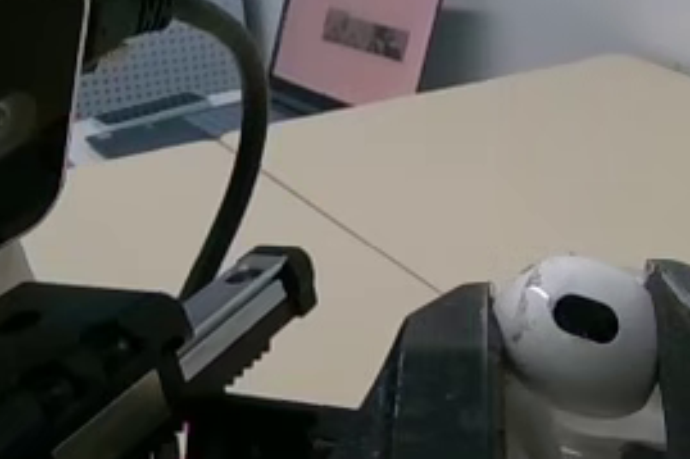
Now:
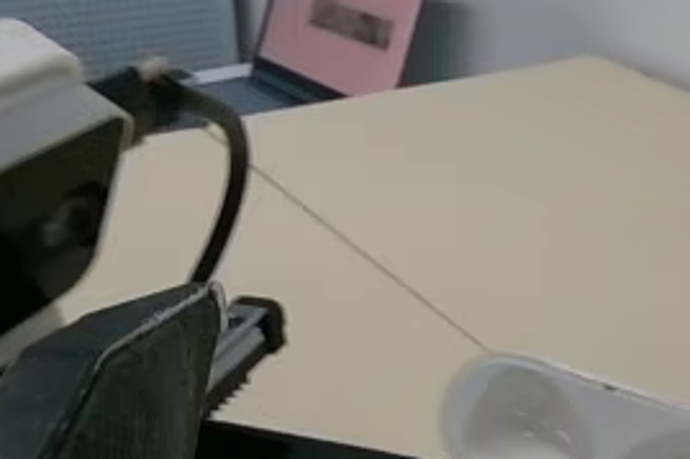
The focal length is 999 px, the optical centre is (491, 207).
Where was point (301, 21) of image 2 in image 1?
[314, 37]
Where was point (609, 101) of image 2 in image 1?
[636, 96]
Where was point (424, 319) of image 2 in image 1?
hidden
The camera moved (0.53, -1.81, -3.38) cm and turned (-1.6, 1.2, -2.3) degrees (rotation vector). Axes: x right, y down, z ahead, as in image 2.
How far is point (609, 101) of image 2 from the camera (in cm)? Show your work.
Same point in image 1: (636, 96)
Lens distortion: small
With the camera's turn undone = (636, 96) rotated by (1.6, -1.2, 2.3) degrees = (620, 74)
Shift in y = 74 - 101 = -27 px
Pixels from centre = 74 - 207 = -133 px
Depth = (focal length * move down - pixels from centre * move ahead) / shift = (999 * (-1.81) - (-133) * (-3.38)) / (-27) = (-1808.19 - 449.54) / (-27) = -2257.73 / (-27) = 83.6 cm
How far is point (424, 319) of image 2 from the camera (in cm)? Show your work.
Same point in image 1: hidden, so can't triangulate
Estimated depth ≈ 50.7 cm
